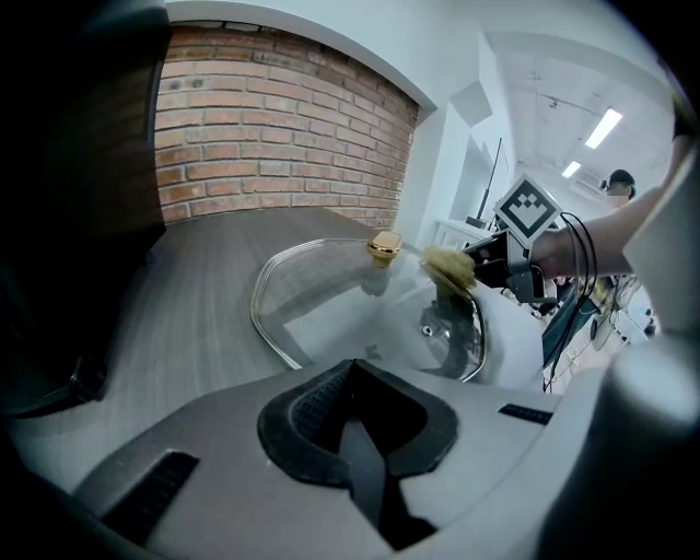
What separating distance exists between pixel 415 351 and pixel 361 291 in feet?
0.322

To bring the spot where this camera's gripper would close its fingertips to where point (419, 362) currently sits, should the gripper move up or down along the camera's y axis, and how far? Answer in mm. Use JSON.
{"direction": "down", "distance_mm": 26}

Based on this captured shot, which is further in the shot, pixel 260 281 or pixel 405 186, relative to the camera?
pixel 405 186

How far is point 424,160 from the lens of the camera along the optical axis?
2.658 feet

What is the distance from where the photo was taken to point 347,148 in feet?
2.060

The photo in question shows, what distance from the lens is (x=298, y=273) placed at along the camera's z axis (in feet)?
0.739

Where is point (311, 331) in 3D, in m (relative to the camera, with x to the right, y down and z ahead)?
(-0.037, 0.052, 0.148)

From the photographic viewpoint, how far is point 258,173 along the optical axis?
1.577 feet

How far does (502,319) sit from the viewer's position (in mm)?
194

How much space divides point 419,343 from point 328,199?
2.371 feet

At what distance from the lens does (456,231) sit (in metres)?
0.964

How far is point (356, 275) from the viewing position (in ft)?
0.798

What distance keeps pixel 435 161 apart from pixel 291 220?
0.886 m

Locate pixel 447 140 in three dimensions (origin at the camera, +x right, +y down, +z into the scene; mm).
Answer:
(576, -811, 727)

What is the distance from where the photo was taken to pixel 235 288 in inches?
7.22

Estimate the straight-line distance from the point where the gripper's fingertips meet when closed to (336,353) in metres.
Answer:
0.033

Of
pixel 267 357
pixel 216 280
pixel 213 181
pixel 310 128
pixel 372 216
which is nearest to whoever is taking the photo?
pixel 267 357

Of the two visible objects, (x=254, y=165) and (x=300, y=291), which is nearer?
(x=300, y=291)

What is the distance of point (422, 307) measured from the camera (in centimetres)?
19.9

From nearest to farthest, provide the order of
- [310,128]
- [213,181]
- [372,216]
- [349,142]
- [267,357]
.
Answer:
1. [267,357]
2. [213,181]
3. [310,128]
4. [349,142]
5. [372,216]

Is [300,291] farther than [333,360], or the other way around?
[300,291]

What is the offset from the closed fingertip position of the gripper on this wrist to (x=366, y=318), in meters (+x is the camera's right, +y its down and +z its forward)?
(0.009, -0.009, 0.062)

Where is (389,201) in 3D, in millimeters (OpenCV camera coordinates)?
(245, -472, 970)

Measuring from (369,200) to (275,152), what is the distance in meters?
0.537

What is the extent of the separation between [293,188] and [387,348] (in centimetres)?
66.4

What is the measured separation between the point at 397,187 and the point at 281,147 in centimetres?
72.4

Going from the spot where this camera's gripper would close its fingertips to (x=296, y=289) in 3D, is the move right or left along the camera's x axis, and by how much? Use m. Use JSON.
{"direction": "left", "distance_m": 0.074}
